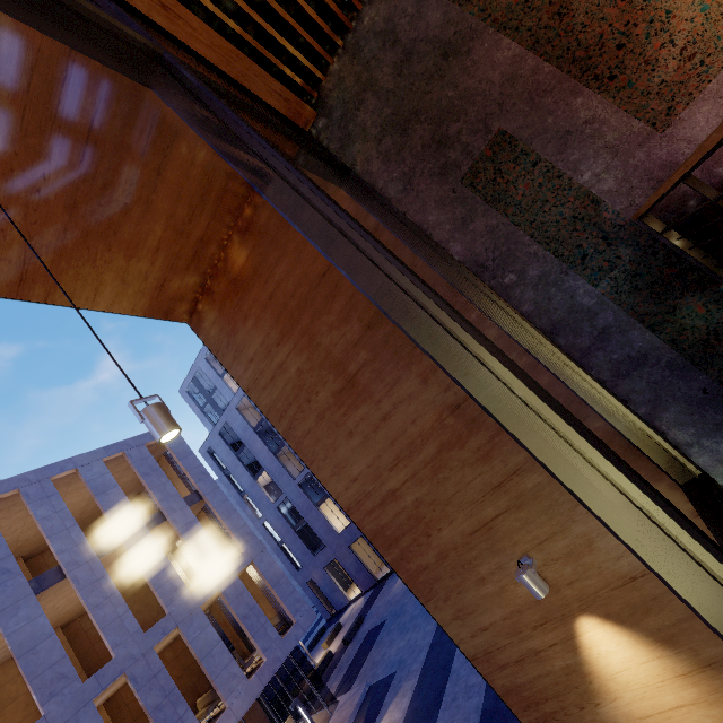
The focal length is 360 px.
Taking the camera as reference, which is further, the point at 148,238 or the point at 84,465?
the point at 84,465

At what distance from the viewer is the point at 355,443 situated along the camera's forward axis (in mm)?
4145

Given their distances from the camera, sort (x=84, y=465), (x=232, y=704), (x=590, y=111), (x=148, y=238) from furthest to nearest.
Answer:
1. (x=84, y=465)
2. (x=232, y=704)
3. (x=148, y=238)
4. (x=590, y=111)

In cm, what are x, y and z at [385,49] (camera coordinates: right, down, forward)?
(22, -287, 333)

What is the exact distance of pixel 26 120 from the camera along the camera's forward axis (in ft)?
9.53

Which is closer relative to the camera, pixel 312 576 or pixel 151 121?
pixel 151 121

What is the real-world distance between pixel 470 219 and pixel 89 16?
2716mm

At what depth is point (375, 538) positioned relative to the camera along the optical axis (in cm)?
421

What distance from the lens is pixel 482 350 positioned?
1.34 meters

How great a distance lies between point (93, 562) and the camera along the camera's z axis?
1398 cm

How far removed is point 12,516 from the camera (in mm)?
15281

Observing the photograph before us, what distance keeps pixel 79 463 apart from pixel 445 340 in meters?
20.1

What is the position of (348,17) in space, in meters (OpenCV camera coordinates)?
(-0.12, -3.27, 3.44)

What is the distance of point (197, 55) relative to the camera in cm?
311

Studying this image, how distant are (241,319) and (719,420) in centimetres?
473

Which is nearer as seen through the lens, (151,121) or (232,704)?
(151,121)

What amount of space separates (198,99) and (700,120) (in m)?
3.20

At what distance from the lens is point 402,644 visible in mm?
17391

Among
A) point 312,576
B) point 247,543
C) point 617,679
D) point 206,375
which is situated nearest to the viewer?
point 617,679

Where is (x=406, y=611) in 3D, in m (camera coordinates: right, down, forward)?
(2.52, 14.12, 20.41)

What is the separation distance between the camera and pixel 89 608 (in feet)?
42.6

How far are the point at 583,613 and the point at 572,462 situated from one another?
307cm

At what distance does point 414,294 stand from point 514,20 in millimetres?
2967
